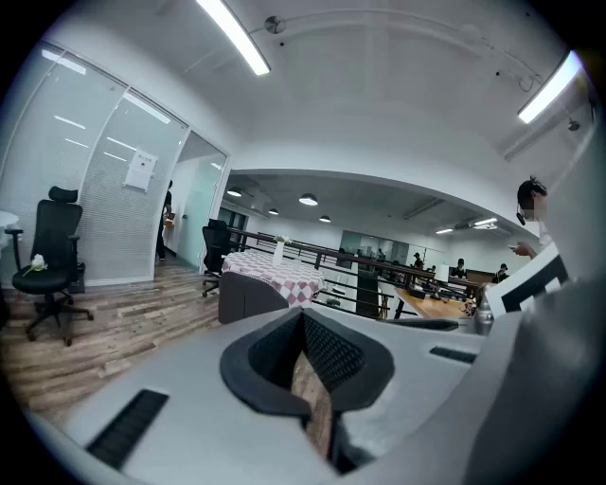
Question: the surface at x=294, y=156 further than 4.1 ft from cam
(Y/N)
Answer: Y

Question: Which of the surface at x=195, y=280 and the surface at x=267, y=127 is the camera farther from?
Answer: surface at x=267, y=127

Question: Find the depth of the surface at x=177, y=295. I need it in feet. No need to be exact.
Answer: 5

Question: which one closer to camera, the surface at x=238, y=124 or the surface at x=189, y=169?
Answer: surface at x=238, y=124

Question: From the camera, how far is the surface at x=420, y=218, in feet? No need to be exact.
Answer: 14

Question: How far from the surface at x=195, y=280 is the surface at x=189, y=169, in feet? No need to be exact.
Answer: 8

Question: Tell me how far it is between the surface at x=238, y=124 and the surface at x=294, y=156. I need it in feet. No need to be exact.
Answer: 5

